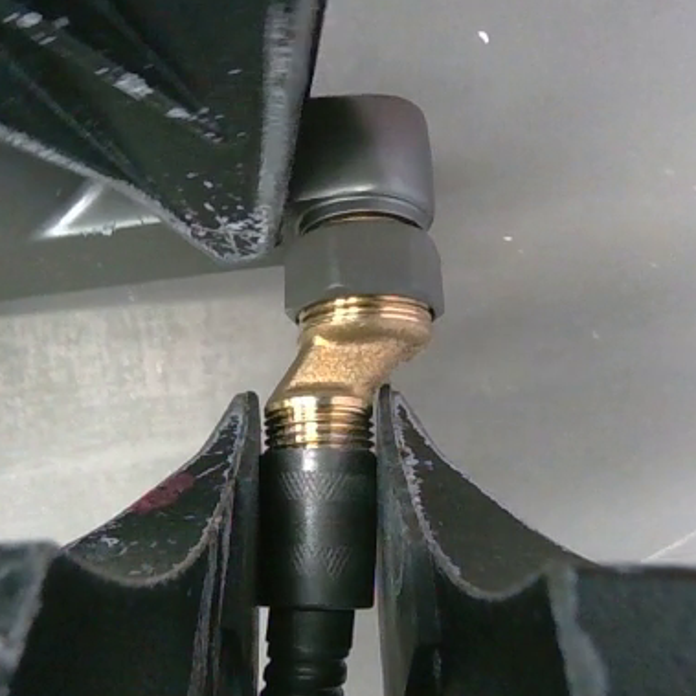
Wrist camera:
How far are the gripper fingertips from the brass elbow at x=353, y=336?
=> 2.6 cm
